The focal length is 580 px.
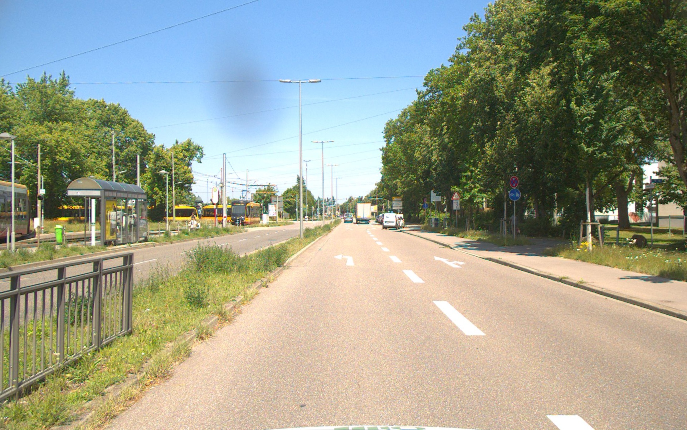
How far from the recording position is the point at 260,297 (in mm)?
10721

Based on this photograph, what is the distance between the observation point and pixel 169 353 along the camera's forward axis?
18.7ft

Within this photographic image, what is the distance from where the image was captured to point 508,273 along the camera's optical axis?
1612cm

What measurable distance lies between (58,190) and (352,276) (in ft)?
245

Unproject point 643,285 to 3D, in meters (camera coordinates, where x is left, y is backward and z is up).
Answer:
(-6.32, -12.39, -1.50)

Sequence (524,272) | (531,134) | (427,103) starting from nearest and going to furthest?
1. (524,272)
2. (531,134)
3. (427,103)

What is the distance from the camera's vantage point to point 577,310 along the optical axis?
9.70 metres

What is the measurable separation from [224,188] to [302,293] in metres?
47.5

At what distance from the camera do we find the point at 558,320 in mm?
8685

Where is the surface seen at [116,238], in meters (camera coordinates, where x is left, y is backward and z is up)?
(11.00, -27.28, -1.22)

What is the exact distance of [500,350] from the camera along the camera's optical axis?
6726 millimetres

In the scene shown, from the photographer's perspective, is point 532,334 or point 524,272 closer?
point 532,334

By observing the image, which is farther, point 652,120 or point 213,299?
point 652,120

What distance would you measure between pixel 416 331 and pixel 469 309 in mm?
2224

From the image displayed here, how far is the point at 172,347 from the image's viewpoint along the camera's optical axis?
6158 mm

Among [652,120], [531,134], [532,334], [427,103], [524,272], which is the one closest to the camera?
[532,334]

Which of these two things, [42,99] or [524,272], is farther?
[42,99]

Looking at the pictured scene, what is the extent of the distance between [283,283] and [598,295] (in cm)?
664

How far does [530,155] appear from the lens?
132 ft

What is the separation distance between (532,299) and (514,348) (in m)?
4.38

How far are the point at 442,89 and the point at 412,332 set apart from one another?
153ft

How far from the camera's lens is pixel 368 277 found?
14.3 meters

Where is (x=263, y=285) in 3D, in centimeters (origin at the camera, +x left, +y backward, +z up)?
(181, -1213, -147)
